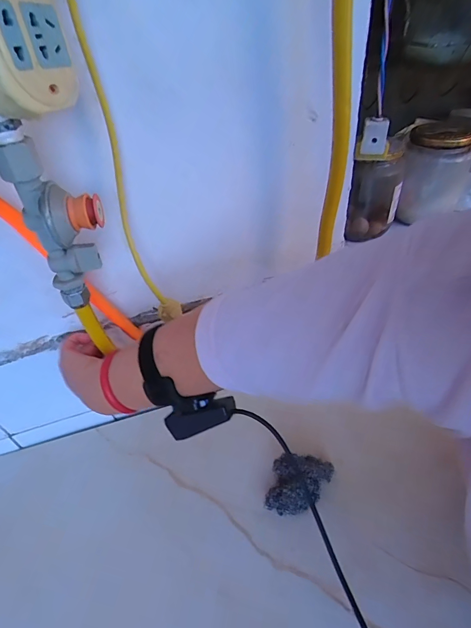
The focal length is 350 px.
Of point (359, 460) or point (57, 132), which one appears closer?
point (57, 132)

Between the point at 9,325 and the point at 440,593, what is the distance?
601 millimetres

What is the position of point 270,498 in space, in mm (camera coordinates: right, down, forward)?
(46, 243, 465)

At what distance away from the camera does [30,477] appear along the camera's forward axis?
0.52 metres

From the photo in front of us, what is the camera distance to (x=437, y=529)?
435mm

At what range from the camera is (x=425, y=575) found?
16.17 inches

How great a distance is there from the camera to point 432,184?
1.685 ft

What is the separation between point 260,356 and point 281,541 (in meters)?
0.32

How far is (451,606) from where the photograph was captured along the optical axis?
0.39m

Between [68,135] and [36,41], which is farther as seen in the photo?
[68,135]

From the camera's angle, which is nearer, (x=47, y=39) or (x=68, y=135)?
(x=47, y=39)

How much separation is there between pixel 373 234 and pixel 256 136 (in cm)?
22.8

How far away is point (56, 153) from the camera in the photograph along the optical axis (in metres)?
0.36

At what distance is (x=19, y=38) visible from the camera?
0.22 metres

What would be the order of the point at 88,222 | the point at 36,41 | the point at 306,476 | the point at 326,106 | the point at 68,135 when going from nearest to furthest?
the point at 36,41, the point at 88,222, the point at 68,135, the point at 326,106, the point at 306,476

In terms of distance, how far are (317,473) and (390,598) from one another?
147mm

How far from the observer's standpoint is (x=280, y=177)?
486 millimetres

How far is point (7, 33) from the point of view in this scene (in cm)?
20.9

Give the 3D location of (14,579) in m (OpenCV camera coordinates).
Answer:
(-0.269, 0.323, 0.430)

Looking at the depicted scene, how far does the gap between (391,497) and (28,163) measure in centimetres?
55.0

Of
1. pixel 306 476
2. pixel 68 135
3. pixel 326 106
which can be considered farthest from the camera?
pixel 306 476

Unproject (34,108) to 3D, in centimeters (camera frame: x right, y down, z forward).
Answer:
(-13.3, -13.6, 23.4)

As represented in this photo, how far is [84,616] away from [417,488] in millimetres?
432
